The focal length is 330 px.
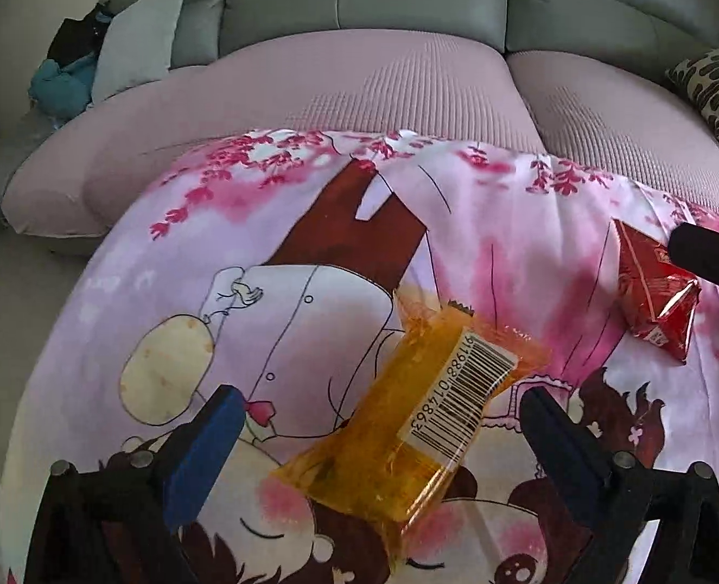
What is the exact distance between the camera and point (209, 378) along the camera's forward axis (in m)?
0.147

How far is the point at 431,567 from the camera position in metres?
0.101

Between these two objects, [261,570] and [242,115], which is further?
[242,115]

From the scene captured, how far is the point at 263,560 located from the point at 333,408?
0.079m

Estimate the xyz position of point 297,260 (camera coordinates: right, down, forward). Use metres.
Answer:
(-0.035, -0.017, 0.184)

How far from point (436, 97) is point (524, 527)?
0.417 metres

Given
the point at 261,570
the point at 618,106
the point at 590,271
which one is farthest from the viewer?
the point at 618,106

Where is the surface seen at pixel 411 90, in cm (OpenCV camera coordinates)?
(6.1, -25.3, 36.0)

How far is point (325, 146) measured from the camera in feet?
0.874

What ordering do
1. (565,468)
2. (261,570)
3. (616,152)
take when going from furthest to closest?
1. (616,152)
2. (261,570)
3. (565,468)

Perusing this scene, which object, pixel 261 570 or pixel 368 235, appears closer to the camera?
pixel 261 570

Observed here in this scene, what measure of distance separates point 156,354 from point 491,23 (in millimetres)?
879

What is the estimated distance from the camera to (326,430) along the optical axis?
13.4cm

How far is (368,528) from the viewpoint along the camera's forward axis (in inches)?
4.47

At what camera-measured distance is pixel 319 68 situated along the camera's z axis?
0.431 metres

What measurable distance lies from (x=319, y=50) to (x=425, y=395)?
628 mm

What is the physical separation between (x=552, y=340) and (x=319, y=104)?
351 millimetres

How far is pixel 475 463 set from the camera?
12.4 centimetres

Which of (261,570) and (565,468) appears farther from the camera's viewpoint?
(261,570)

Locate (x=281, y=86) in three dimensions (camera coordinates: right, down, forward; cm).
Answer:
(-11.6, -29.5, 40.5)

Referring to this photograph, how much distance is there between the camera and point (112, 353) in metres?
0.161

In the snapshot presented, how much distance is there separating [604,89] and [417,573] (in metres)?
0.651

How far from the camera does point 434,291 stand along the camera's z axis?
0.165m
